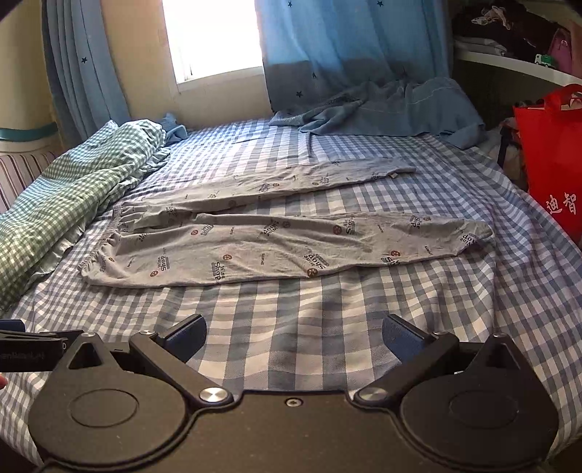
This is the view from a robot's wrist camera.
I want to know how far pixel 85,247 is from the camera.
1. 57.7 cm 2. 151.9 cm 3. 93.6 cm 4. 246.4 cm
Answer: 1.
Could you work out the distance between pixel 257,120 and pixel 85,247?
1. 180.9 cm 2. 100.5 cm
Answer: 2.
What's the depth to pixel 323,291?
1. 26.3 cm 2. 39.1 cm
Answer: 2.
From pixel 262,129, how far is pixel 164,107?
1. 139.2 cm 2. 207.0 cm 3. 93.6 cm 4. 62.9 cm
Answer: 4.
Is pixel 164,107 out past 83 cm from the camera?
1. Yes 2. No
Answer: 1.
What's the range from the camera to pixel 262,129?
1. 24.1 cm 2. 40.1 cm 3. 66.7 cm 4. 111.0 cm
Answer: 4.
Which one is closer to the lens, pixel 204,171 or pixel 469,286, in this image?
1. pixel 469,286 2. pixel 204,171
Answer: 1.
